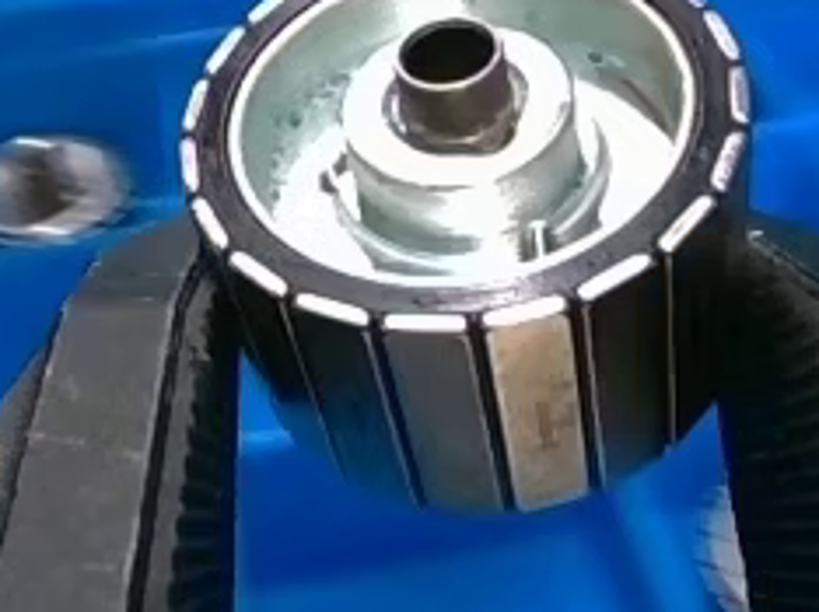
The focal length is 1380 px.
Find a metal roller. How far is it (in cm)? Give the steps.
Position in the image: (470, 148)
Edges: (197, 218), (743, 218)
Size in pixels = 743 - 197 = 546 px
Real size ≈ 3.4 cm
Depth = focal length × real size / size in pixels = 1380 × 3.4 / 546 = 8.6 cm
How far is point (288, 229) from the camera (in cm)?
9.0
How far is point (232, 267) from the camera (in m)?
0.086
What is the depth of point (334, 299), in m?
0.082
